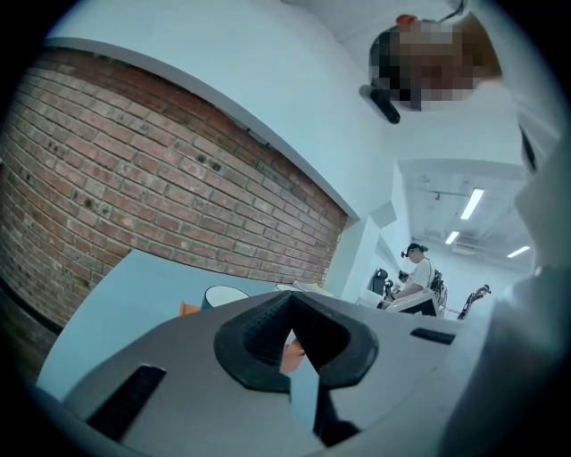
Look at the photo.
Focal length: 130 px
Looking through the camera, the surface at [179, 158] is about 16.0 inches away.
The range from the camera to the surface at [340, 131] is 28.6 inches.
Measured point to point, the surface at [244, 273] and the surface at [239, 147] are 23.8 inches apart.
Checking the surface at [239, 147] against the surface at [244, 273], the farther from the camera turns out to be the surface at [244, 273].
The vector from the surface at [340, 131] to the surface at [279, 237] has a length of 30.5 inches.
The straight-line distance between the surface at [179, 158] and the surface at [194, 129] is 5.3 inches.
